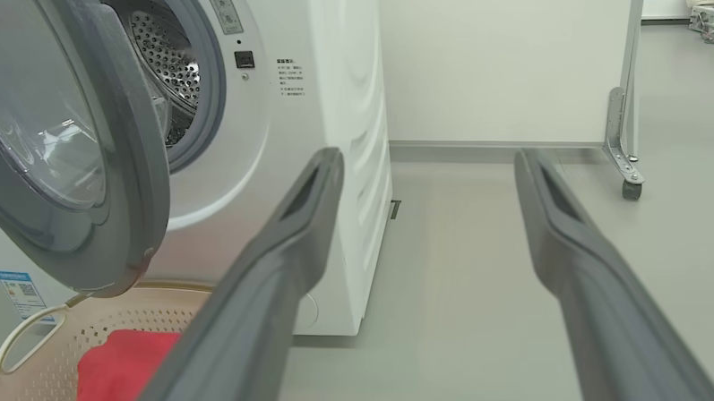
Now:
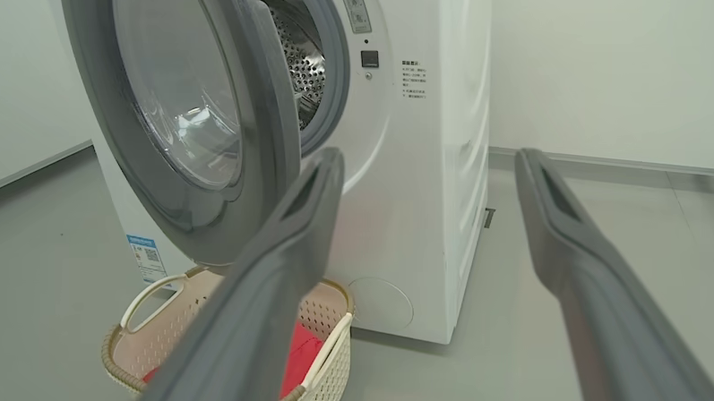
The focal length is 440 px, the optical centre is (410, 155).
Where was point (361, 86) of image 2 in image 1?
[238, 87]
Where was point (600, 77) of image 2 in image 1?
[487, 66]
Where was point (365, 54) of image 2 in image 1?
[238, 54]
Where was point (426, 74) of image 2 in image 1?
[303, 71]
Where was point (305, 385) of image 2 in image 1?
hidden
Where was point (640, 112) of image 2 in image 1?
[525, 96]
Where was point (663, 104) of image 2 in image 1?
[544, 87]
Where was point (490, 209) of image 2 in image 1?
[396, 201]
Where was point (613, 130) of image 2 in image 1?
[503, 115]
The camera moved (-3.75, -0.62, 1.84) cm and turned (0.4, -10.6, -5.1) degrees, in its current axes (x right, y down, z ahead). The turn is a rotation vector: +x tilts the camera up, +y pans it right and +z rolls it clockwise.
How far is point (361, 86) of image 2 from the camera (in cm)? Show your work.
Same point in image 1: (238, 87)
Lens distortion: small
With the camera's turn undone = (238, 87) rotated by (-0.4, 10.6, 5.1) degrees = (333, 83)
Disparity in x = 333 - 361 = -28 px
Pixels from centre = 333 - 410 = -77 px
Depth = (focal length * move right - pixels from centre * move ahead) / disparity = (440 * (-3.75) - (-77) * 1.84) / (-28) = (-1650 - (-141.68)) / (-28) = -1508.32 / (-28) = 53.9 cm
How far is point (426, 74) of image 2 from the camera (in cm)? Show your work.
Same point in image 1: (303, 71)
Lens distortion: small
With the camera's turn undone = (303, 71) rotated by (-0.4, 10.6, 5.1) degrees = (394, 71)
Disparity in x = 394 - 426 = -32 px
Pixels from centre = 394 - 410 = -16 px
Depth = (focal length * move right - pixels from centre * move ahead) / disparity = (440 * (-3.75) - (-16) * 1.84) / (-32) = (-1650 - (-29.44)) / (-32) = -1620.56 / (-32) = 50.6 cm
